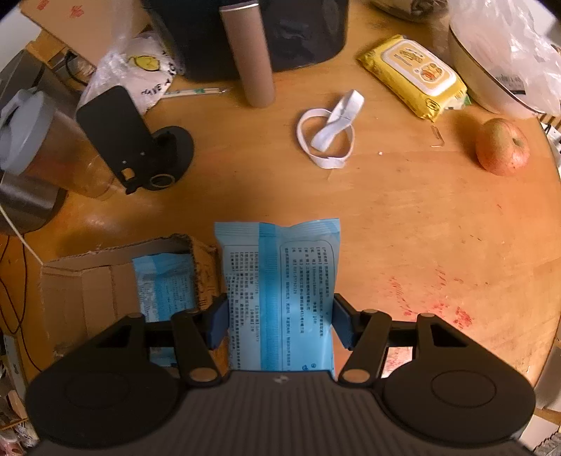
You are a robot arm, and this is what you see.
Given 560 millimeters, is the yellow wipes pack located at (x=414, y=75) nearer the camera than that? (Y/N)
Y
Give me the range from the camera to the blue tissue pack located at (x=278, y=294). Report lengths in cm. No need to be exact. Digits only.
13
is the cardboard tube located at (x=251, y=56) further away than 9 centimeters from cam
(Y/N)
Y
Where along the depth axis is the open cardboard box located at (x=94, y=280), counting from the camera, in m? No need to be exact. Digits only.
0.28
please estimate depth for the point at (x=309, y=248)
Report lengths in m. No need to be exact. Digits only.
0.13
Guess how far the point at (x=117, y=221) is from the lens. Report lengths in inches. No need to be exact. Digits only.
12
